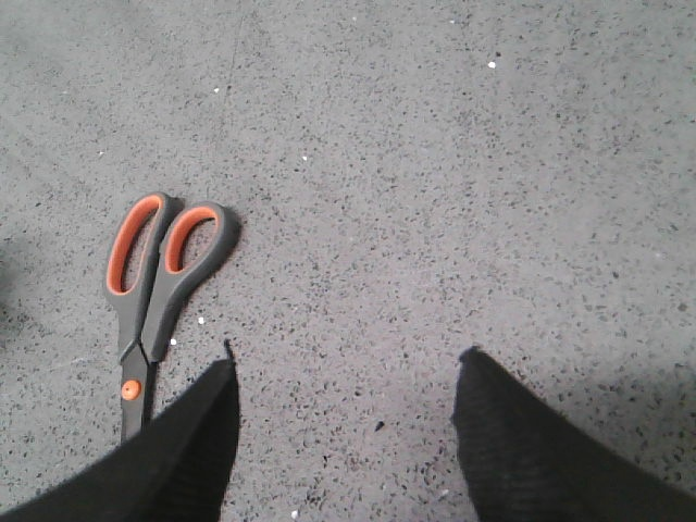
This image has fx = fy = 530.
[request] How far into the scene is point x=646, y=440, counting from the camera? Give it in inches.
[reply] 8in
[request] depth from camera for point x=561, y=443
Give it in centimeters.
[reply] 8cm
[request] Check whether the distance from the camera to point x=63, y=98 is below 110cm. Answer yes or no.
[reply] yes
